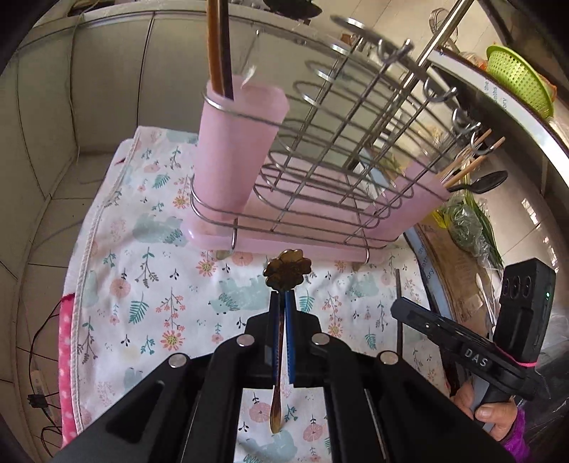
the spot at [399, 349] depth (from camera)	250 mm
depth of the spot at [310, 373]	67 mm
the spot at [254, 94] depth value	123 mm
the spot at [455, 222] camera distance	431 mm
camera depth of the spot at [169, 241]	215 mm
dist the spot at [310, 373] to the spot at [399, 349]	262 mm
